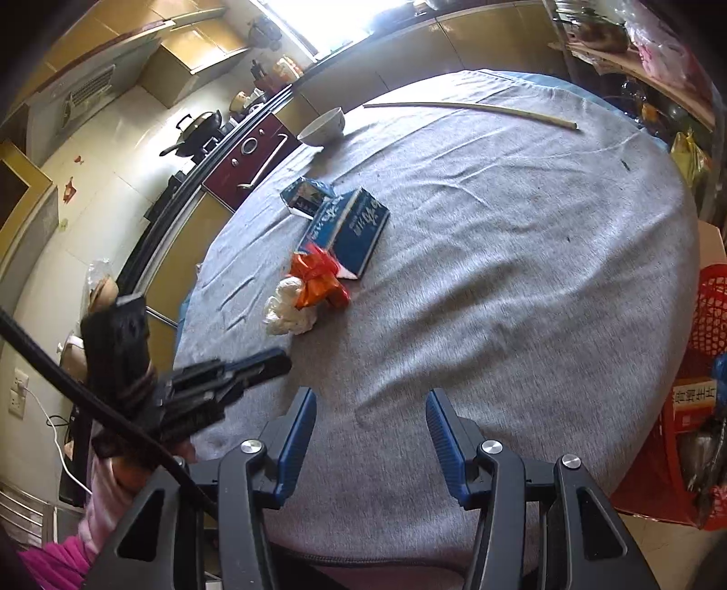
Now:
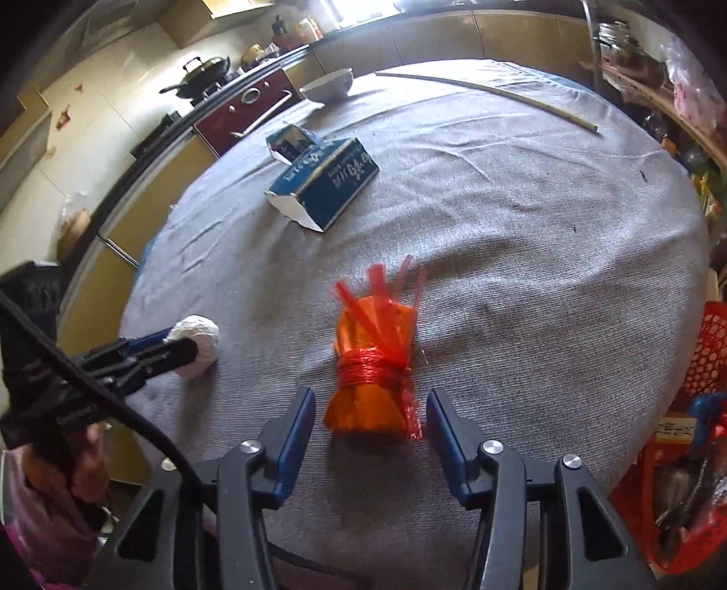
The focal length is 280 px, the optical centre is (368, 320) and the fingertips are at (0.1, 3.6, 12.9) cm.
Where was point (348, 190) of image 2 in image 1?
[368, 237]
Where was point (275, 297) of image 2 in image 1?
[324, 342]
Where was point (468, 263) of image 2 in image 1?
[482, 290]
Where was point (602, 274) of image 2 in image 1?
[596, 276]
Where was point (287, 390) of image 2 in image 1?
[349, 421]
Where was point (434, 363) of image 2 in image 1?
[466, 380]
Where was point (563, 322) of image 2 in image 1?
[566, 326]
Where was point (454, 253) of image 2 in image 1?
[469, 284]
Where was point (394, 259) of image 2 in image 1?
[420, 297]
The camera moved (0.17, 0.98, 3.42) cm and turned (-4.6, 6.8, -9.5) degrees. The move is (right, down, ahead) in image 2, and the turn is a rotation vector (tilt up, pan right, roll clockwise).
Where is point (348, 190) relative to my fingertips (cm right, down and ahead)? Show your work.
Same point in image 1: (368, 237)
Lens distortion: too large to triangulate
Depth ≈ 22.2 cm
Right of the camera ≈ -1.7 cm
Down from the camera ≈ -11.1 cm
From the fingertips = (right, down, depth) - fingertips = (-1.7, -11.1, 22.2) - (0.1, 3.6, 12.9) = (-1.8, -14.7, 9.3) cm
Between the fingers? no
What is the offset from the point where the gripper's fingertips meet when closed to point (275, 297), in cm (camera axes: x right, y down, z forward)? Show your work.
Same point in image 1: (324, 342)
Lens distortion: too large to triangulate
Depth ≈ 20.6 cm
Right of the camera ≈ -7.1 cm
Down from the camera ≈ -1.8 cm
From the fingertips = (right, down, depth) - fingertips = (-7.1, -1.8, 20.6) - (0.1, 3.6, 12.9) = (-7.2, -5.4, 7.7) cm
Between the fingers? no
